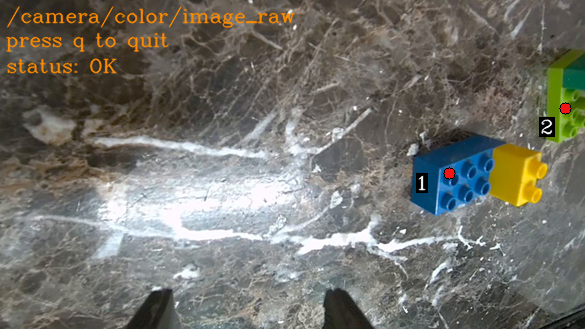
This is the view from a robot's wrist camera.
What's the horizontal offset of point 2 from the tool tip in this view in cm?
right by 25.1
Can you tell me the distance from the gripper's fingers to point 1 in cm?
15.5
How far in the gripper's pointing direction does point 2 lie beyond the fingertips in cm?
16.2
